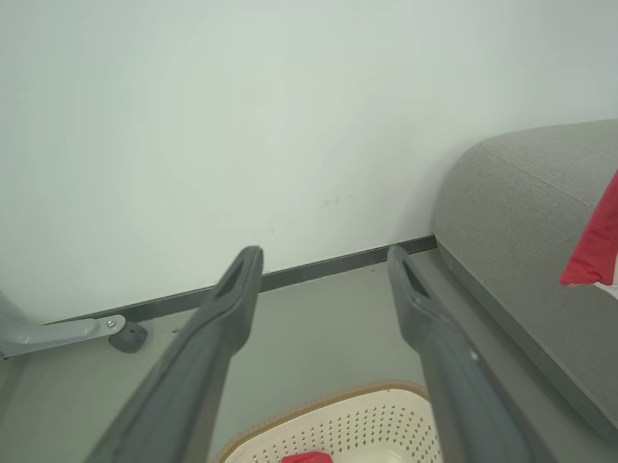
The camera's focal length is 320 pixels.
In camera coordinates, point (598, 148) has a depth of 486 mm.
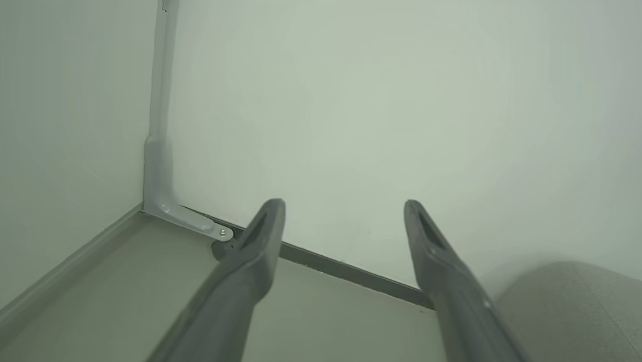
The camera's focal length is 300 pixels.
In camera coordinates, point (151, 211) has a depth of 731 mm.
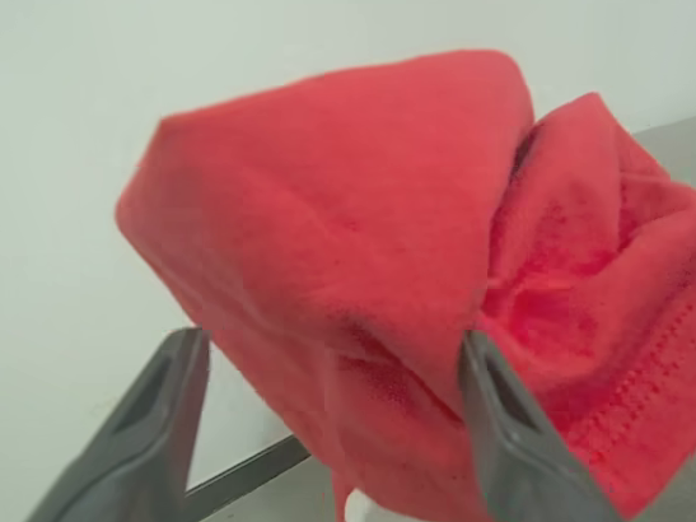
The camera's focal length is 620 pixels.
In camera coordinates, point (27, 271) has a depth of 541 mm.
